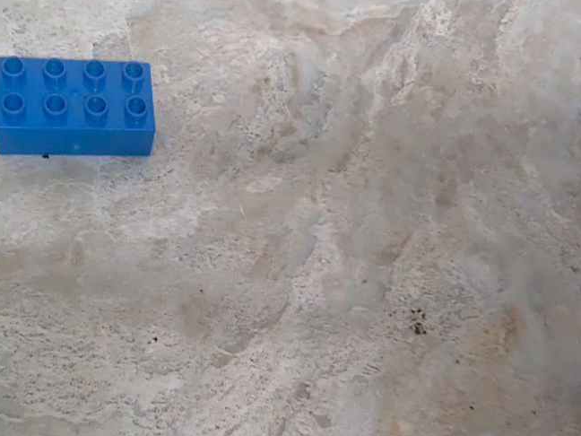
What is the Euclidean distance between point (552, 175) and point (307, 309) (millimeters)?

146

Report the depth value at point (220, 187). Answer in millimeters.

254

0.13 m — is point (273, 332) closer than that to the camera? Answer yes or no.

no

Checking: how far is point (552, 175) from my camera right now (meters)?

0.316

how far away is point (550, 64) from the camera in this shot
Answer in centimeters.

34.7

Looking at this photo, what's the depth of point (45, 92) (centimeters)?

22.4

